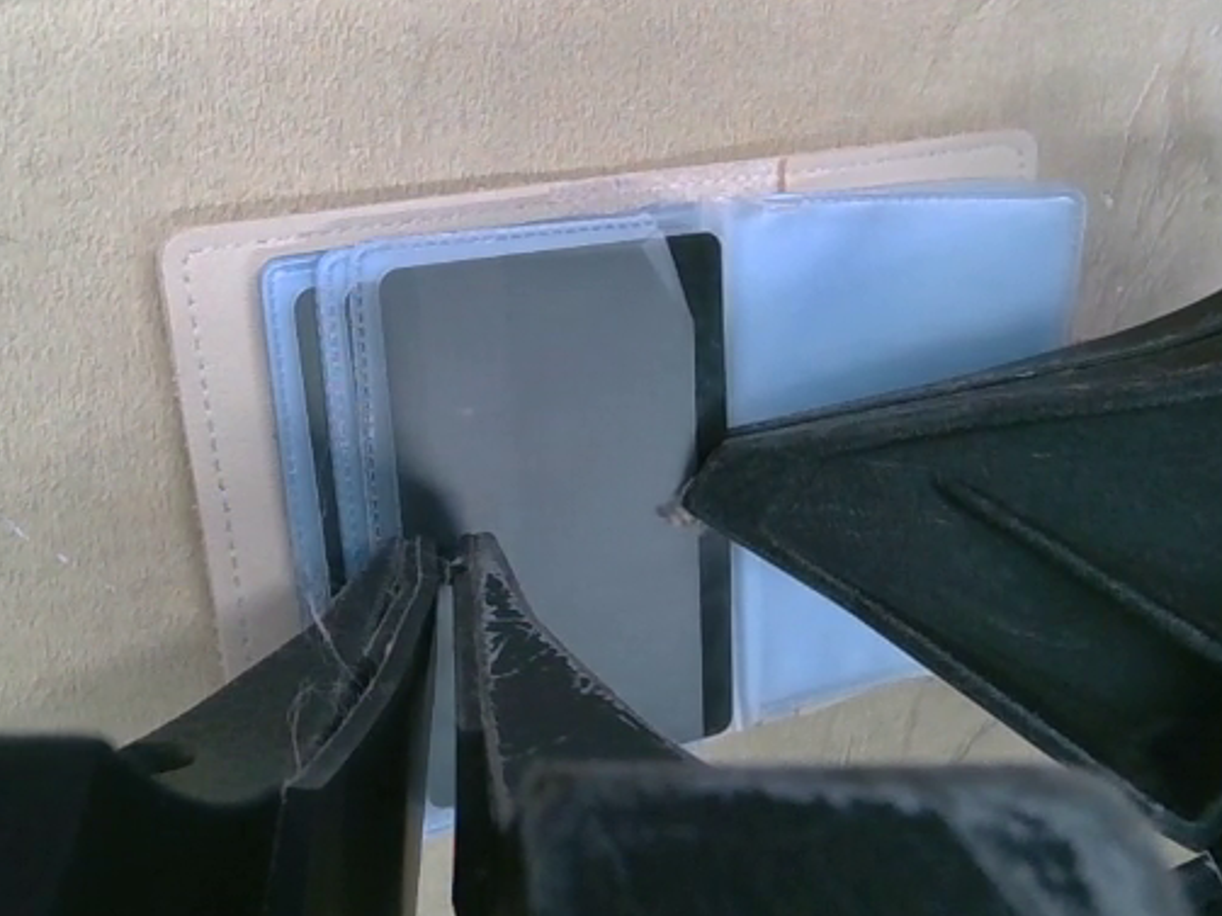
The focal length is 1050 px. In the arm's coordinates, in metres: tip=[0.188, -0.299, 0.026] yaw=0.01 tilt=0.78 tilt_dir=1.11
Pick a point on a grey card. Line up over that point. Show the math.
Grey card: at (545, 470)
Spot straight below the gripper: (403, 527)
Offset right in the picture ≈ 0.021 m
Offset up in the picture ≈ 0.009 m
Picture right, in the arm's axes = (cos(yaw), sin(yaw)) = (cos(0.01), sin(0.01)) = (1.000, 0.010)
Picture up, in the arm's axes = (-sin(yaw), cos(yaw)) = (-0.010, 1.000)
Move = offset right × picture right + offset up × picture up = 0.021 × (1.000, 0.010) + 0.009 × (-0.010, 1.000) = (0.021, 0.009) m
New position = tip + move = (0.188, -0.299) + (0.021, 0.009) = (0.209, -0.290) m
Distance to move = √(0.021² + 0.009²) = 0.023 m
Lined up to begin with (within 0.02 m)? 0.023 ≥ 0.02, so no
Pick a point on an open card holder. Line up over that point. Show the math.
Open card holder: at (210, 421)
Spot straight below the gripper: (403, 527)
Offset right in the picture ≈ -0.029 m
Offset up in the picture ≈ 0.019 m
Picture right, in the arm's axes = (cos(yaw), sin(yaw)) = (cos(0.01), sin(0.01)) = (1.000, 0.010)
Picture up, in the arm's axes = (-sin(yaw), cos(yaw)) = (-0.010, 1.000)
Move = offset right × picture right + offset up × picture up = -0.029 × (1.000, 0.010) + 0.019 × (-0.010, 1.000) = (-0.029, 0.019) m
New position = tip + move = (0.188, -0.299) + (-0.029, 0.019) = (0.159, -0.280) m
Distance to move = √((-0.029)² + 0.019²) = 0.035 m
Lined up to begin with (within 0.02 m)? 0.035 ≥ 0.02, so no
